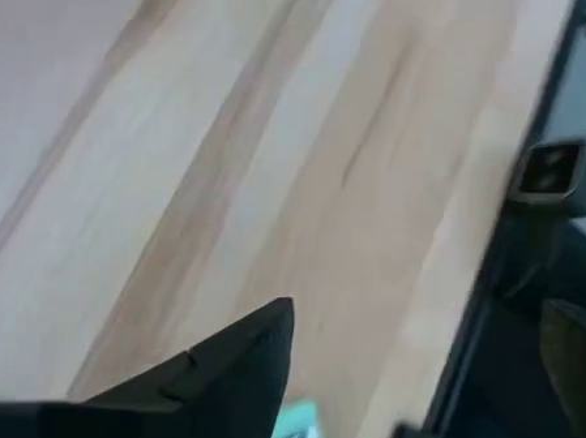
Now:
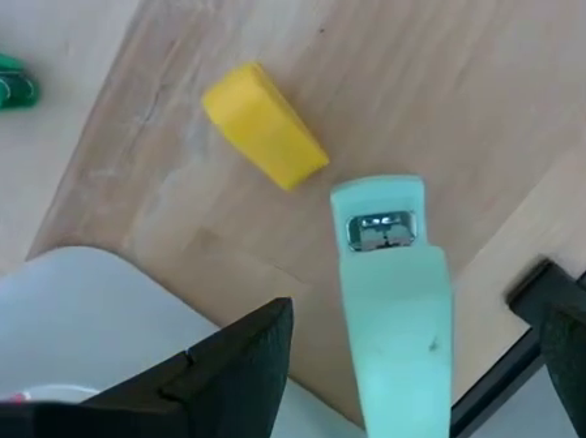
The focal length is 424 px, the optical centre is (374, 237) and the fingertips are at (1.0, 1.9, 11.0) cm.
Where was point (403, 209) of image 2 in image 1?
[301, 429]
